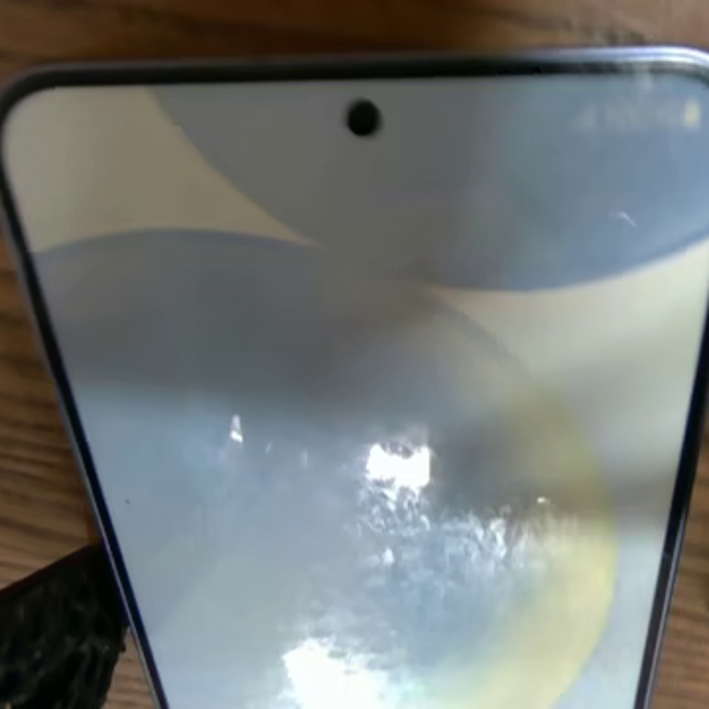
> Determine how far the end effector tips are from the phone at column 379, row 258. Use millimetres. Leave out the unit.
51
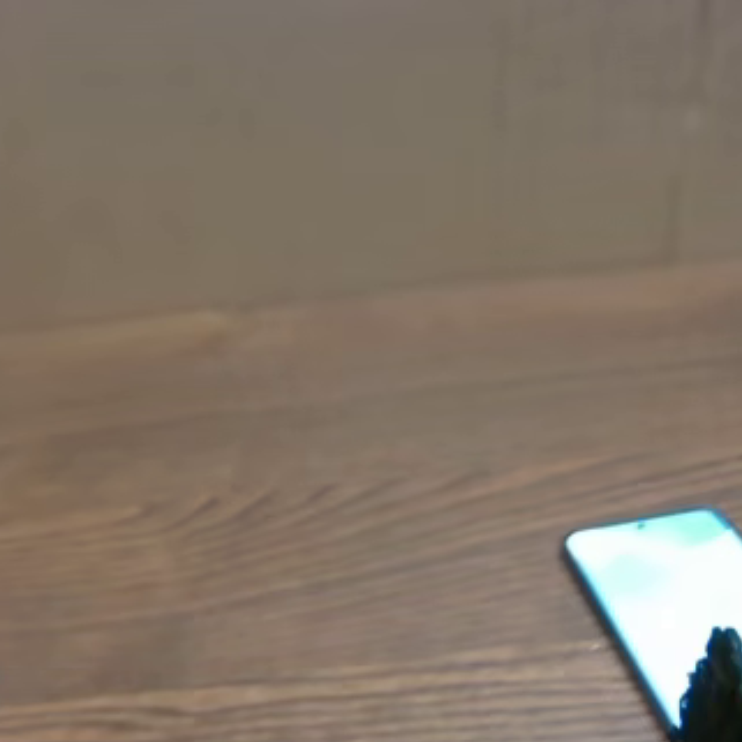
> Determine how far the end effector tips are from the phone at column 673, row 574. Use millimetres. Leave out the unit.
262
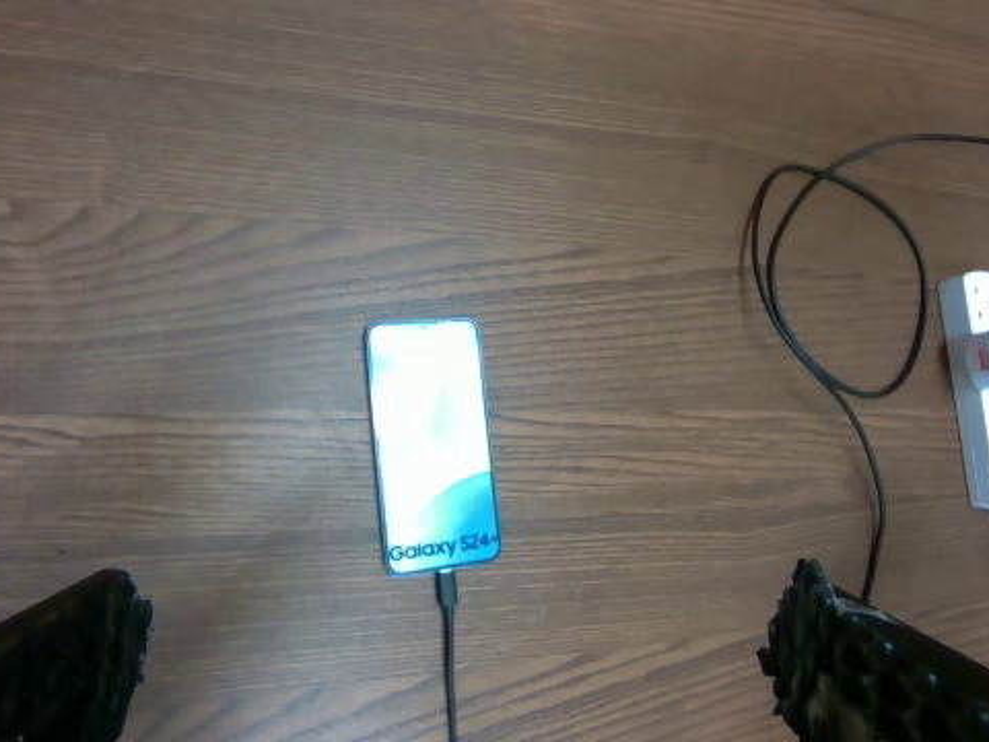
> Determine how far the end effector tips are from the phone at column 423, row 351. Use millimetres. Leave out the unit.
342
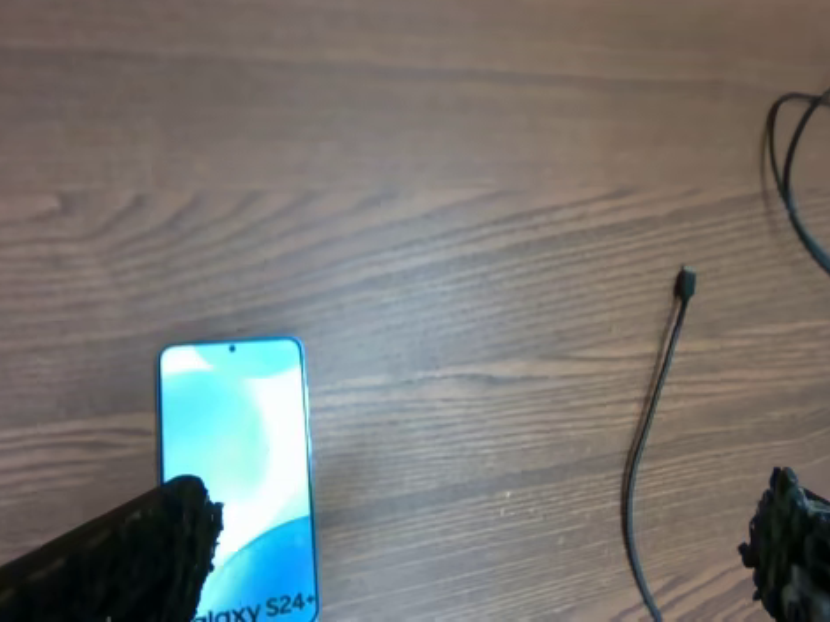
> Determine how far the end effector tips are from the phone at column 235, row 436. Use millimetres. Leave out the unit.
260
